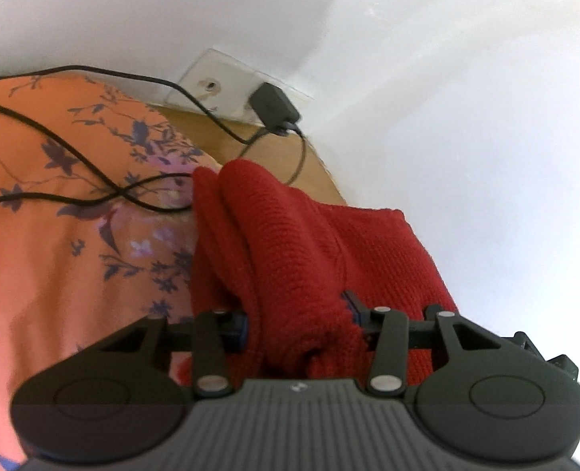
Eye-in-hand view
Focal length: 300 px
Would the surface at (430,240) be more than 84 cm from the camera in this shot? no
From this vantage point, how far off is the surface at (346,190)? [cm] That's 67.3 cm.
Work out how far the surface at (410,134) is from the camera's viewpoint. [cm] It's about 57.8 cm away.
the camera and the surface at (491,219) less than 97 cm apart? yes
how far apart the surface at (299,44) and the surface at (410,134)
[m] My estimate is 0.346 m.
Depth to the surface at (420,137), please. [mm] Roughly 570 mm from the viewpoint.
